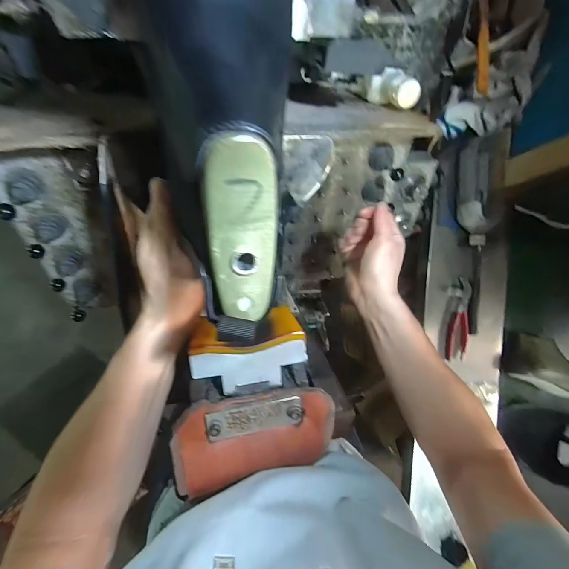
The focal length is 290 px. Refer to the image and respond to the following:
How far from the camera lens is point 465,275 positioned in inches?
28.19

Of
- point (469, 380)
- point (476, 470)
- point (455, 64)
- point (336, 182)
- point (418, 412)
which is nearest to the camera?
point (476, 470)

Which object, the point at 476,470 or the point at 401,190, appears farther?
the point at 401,190

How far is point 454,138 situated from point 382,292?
54.5 cm

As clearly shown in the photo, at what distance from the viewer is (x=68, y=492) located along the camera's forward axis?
0.246 metres

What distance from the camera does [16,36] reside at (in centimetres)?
28.3

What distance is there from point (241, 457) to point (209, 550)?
6.4 centimetres

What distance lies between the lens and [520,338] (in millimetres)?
754

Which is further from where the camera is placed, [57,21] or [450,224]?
[450,224]

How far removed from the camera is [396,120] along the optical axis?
451 millimetres

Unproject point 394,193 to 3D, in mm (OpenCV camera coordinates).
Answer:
(220, -182, 589)

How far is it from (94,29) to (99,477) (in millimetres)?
347

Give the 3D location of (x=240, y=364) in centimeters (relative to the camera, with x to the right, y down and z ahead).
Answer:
(-3.9, 7.0, 25.6)

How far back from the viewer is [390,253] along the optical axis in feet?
1.167

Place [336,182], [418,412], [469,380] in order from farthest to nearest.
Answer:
[469,380] → [336,182] → [418,412]

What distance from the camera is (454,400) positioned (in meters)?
0.333

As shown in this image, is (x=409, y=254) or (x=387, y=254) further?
(x=409, y=254)

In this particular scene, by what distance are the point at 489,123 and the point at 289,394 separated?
71.0 cm

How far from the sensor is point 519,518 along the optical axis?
0.259 metres

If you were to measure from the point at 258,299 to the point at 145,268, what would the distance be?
116 mm

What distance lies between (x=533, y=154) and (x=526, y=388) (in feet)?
1.902

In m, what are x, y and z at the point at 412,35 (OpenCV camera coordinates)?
(0.268, -0.522, 0.615)

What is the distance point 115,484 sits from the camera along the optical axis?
0.258m
